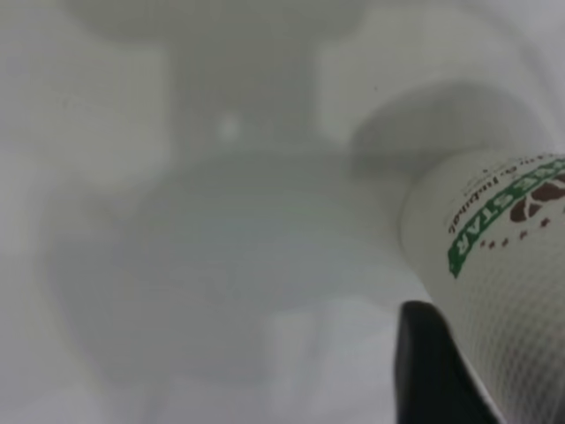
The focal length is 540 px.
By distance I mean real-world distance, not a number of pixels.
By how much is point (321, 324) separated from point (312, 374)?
0.02 meters

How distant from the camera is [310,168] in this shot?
20.9 centimetres

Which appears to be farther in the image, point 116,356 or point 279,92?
point 116,356

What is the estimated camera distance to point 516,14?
0.667 ft

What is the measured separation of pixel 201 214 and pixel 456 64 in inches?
4.41

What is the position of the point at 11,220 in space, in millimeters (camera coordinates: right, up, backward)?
(-100, -1, -197)

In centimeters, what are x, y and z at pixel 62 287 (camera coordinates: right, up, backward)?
(-8.6, -2.6, -20.7)

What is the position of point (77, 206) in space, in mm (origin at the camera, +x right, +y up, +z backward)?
(-77, 4, -199)

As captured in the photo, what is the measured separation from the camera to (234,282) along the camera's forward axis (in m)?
0.22

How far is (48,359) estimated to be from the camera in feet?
0.70

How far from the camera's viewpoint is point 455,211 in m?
0.17

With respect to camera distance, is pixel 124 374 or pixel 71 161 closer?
pixel 71 161

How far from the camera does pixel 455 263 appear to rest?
0.16 meters

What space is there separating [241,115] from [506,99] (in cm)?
10.3

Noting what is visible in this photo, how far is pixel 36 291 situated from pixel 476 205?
0.16 m

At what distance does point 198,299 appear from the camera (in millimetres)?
217

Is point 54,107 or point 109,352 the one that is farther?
point 109,352

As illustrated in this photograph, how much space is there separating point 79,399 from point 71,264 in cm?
5.9

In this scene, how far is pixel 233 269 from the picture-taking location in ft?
0.71

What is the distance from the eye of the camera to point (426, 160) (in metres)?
0.21

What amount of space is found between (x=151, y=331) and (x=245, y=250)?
5.0 centimetres
